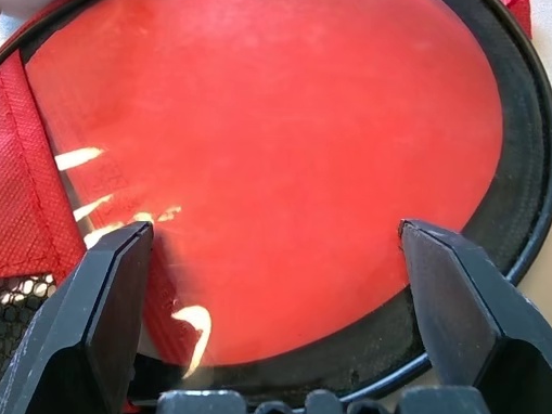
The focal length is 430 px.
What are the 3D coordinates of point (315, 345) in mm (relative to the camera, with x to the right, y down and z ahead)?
(10, 37, 114)

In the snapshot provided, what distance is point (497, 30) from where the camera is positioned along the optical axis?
0.509ft

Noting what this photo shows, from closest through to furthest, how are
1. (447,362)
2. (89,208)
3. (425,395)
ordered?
(425,395), (447,362), (89,208)

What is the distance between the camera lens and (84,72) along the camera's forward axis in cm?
14.5

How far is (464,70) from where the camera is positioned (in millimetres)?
150

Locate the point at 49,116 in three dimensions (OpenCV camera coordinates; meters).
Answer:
(-0.076, -0.031, 0.138)

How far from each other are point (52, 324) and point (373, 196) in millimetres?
93

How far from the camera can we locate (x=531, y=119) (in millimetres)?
142

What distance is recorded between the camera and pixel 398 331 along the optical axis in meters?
0.115

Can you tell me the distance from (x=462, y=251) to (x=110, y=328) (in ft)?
0.251

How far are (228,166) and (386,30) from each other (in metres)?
0.077

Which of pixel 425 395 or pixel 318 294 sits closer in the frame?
pixel 425 395

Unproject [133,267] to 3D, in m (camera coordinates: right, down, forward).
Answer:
(-0.034, 0.015, 0.100)

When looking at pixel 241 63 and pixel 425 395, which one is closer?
pixel 425 395

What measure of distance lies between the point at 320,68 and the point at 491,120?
0.058 meters

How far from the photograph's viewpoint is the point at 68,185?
128 mm

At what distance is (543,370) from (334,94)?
9.9 centimetres

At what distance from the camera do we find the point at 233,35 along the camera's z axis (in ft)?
0.502

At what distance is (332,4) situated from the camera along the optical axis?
160 millimetres

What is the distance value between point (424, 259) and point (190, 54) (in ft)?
0.339

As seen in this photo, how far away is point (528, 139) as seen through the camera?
14.0 cm

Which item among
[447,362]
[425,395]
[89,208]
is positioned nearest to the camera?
[425,395]
